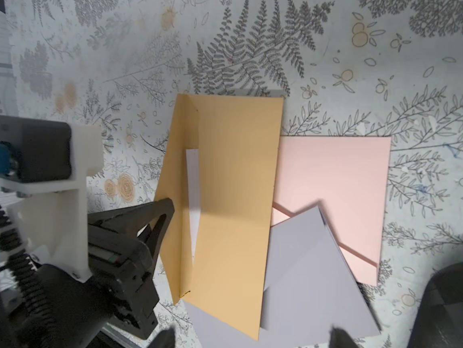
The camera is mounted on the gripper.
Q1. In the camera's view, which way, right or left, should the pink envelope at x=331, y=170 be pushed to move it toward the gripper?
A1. Left

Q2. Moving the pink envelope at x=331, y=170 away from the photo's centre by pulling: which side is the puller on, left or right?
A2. Right

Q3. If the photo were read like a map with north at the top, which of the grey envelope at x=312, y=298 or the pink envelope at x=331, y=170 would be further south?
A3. The grey envelope

